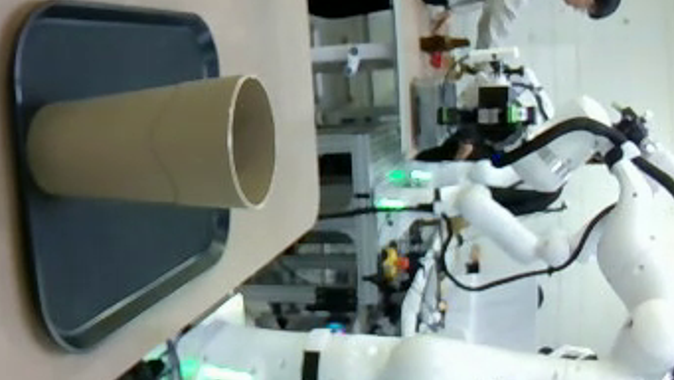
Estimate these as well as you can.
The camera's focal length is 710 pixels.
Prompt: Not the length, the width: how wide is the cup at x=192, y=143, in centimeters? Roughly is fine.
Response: 7cm

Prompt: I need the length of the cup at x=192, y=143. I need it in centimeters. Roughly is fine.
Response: 17cm

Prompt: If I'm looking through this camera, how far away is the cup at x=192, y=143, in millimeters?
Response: 422mm

